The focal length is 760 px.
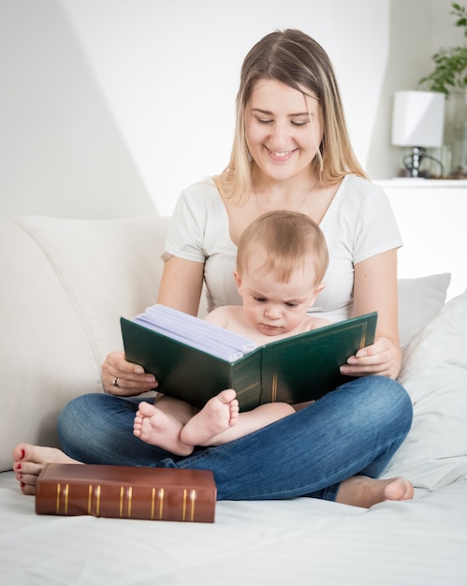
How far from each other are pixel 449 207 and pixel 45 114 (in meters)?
1.77

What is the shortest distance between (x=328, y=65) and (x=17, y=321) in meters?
0.89

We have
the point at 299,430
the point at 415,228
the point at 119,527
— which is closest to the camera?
the point at 119,527

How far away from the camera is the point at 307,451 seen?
1333 millimetres

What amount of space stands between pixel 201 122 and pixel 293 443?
5.49 ft

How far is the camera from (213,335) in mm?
1236

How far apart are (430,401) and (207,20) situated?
1.68 m

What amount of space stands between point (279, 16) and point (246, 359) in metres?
2.24

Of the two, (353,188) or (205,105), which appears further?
(205,105)

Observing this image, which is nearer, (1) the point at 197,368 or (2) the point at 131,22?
(1) the point at 197,368

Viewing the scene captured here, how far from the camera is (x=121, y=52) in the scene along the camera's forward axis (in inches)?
92.7

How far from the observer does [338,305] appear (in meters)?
1.74

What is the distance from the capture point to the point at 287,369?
1312 mm

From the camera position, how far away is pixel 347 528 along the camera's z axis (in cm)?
114

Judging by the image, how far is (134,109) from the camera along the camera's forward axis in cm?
243

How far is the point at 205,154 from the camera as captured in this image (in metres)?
2.78

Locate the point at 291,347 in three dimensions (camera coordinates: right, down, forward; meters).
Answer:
(0.10, 0.09, 1.26)

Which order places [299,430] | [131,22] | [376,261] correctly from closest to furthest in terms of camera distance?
[299,430], [376,261], [131,22]

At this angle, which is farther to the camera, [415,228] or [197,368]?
[415,228]

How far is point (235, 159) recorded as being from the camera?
1.84 meters

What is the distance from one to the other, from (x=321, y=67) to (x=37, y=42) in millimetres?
837

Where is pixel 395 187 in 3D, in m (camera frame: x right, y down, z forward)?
(0.72, -0.47, 3.35)

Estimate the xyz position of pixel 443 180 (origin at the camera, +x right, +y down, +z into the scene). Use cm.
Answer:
(98, -53, 356)
